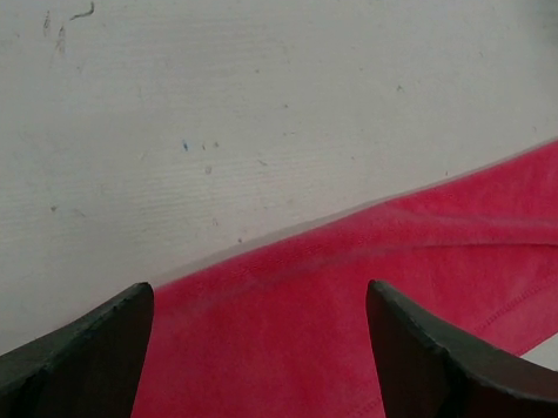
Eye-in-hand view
Operator: Is the long pink-red cloth towel near (x=259, y=396) less than 20 cm from the gripper's fingertips?
Robot: yes
